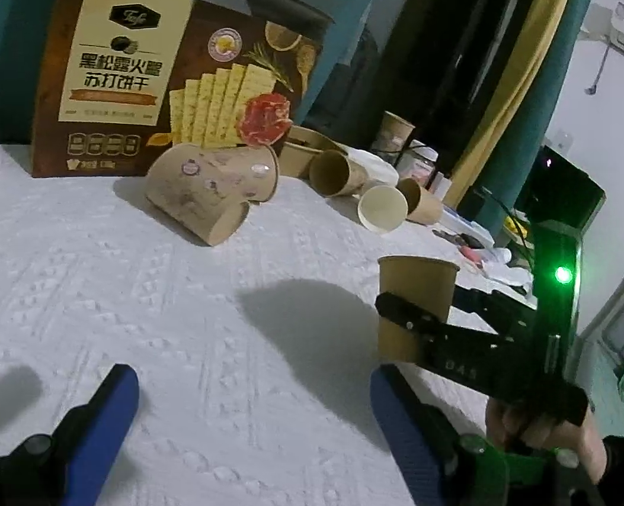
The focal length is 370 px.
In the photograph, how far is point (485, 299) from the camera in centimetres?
28.4

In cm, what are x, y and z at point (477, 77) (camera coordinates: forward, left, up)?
(110.0, -61.6, 62.4)

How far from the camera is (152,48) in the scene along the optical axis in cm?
30.0

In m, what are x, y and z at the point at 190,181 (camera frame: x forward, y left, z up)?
(0.309, 0.107, 0.065)

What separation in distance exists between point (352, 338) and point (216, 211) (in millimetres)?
164

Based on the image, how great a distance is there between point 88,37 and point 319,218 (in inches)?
14.19

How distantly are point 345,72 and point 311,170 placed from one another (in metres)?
0.993

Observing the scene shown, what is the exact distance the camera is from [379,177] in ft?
2.201

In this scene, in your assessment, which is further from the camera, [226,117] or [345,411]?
[226,117]

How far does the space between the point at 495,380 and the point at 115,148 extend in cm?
40.3

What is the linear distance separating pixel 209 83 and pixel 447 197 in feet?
3.270

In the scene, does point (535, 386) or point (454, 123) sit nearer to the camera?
point (535, 386)

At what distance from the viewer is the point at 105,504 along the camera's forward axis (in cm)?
12.1

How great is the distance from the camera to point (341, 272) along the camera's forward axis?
0.404m

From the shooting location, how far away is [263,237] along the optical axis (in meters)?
0.394

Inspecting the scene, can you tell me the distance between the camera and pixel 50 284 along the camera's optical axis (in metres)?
0.208

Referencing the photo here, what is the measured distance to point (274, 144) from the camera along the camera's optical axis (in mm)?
495

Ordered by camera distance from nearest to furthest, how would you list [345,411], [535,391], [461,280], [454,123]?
[535,391] < [345,411] < [461,280] < [454,123]

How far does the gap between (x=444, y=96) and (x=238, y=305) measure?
1.209 meters

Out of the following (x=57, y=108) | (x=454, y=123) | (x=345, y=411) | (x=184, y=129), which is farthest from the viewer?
(x=454, y=123)

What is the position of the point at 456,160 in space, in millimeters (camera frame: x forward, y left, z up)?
(1166, -508, 318)

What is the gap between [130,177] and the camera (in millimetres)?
376

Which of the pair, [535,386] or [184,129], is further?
[184,129]
